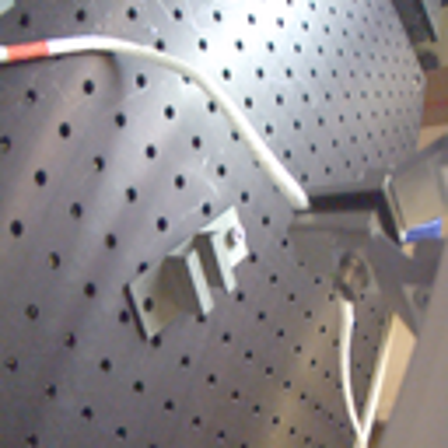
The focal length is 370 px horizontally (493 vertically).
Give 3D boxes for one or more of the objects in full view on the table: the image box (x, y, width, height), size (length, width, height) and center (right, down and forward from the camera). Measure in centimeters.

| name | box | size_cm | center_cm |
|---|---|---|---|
| gray metal bracket | [130, 206, 118, 134] | [8.9, 3.2, 2.9] | [-1.4, 2.1, 23.0] |

